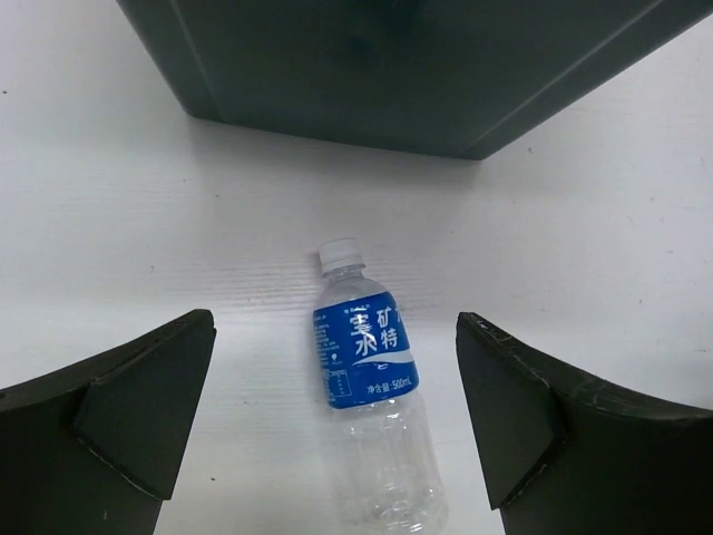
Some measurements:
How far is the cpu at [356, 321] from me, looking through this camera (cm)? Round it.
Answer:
No cpu in view, so I can't say.
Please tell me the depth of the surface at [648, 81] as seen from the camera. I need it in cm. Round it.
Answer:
42 cm
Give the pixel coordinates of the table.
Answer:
[256, 368]
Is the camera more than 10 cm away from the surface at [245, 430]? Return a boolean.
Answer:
true
